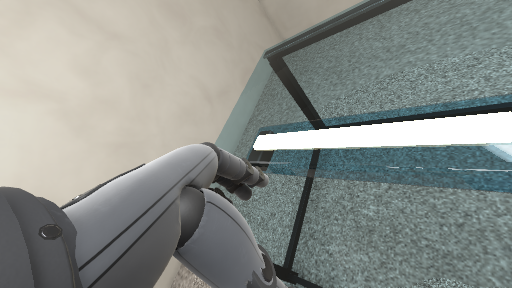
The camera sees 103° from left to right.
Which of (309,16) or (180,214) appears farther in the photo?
(309,16)

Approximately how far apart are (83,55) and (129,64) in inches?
11.04

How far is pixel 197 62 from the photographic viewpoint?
81.44 inches

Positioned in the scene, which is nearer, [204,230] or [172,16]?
[204,230]

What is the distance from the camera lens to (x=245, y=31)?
2.620 m

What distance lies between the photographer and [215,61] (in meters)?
2.236

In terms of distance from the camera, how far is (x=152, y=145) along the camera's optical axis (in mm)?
1699

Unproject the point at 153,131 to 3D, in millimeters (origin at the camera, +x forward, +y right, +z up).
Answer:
(1712, -860, 105)

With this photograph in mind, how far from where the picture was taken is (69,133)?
1.329 m

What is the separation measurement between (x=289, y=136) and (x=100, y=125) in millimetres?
1522

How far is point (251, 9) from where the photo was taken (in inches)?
107.67

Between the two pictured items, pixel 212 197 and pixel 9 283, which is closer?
pixel 9 283

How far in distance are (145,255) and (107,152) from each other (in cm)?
175.4

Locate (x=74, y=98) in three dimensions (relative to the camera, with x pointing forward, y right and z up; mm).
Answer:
(1358, -1208, 303)

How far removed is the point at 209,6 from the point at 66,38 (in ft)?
4.605

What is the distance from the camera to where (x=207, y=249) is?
79 mm

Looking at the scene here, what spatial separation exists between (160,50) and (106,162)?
104.1cm

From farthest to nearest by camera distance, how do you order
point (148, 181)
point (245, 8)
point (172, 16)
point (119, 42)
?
point (245, 8) > point (172, 16) > point (119, 42) > point (148, 181)

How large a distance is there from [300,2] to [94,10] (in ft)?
7.603

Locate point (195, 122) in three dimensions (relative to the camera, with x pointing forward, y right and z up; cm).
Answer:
(200.6, -59.5, 21.1)

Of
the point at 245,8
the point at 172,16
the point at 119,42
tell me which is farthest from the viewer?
the point at 245,8

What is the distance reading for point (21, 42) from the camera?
1.202 meters

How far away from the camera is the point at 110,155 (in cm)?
148.2
